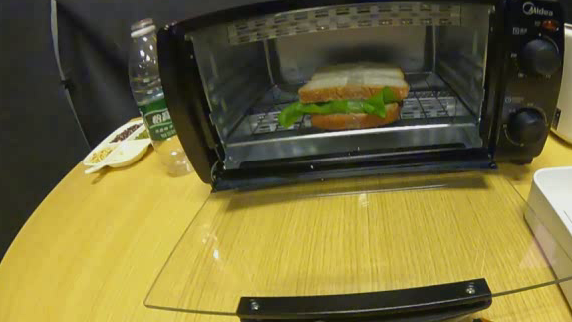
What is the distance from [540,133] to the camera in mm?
198

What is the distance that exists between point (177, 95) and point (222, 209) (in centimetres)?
12.5

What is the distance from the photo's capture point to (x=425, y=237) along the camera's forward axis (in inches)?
8.17

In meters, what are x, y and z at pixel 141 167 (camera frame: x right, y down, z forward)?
(-0.220, 0.005, 0.441)

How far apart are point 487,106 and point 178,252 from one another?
29.9cm

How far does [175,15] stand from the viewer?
2.052ft

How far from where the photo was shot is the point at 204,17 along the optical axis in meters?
0.224

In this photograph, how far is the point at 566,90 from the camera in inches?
9.28

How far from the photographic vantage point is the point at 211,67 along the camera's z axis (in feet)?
0.916

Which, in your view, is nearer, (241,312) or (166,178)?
(241,312)

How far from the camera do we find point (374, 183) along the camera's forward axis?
280 mm

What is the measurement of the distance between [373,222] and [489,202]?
102mm

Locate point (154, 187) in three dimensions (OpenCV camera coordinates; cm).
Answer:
(-16.8, 3.2, 37.6)

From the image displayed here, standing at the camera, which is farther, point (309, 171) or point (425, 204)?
point (309, 171)

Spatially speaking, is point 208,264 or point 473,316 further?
point 208,264

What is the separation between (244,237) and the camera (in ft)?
0.849

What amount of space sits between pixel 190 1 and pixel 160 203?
1.722ft

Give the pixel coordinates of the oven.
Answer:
(358, 82)
